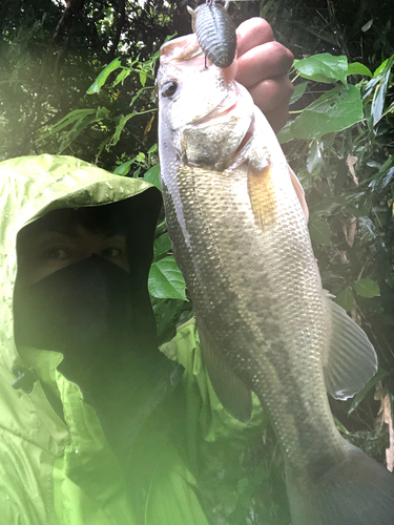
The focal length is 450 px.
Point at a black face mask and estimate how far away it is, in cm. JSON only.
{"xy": [100, 341], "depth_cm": 52.3}
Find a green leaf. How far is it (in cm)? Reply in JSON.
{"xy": [327, 114], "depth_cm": 46.5}
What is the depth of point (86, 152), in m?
0.78
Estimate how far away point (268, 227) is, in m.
0.40
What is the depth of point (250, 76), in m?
0.42
